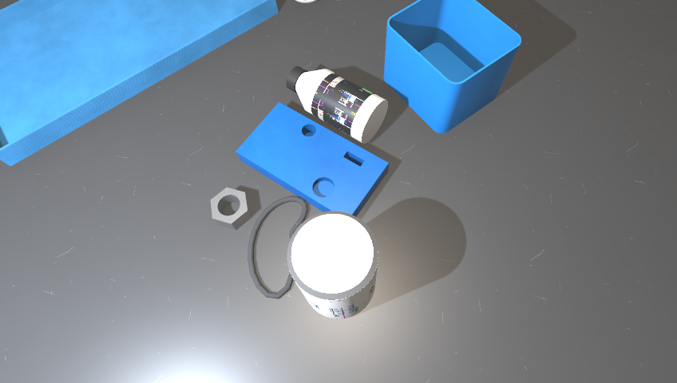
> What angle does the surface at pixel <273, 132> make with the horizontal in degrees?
0
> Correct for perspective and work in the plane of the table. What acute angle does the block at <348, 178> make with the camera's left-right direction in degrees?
34
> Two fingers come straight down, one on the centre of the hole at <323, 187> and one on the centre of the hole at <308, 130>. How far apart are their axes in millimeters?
76
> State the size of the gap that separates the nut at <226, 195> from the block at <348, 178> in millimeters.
34
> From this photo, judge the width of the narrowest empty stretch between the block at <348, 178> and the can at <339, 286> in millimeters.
24
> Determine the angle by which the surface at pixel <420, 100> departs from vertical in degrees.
0
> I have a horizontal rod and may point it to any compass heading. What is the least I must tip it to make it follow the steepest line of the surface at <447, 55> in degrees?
1
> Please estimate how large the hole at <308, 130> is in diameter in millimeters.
17
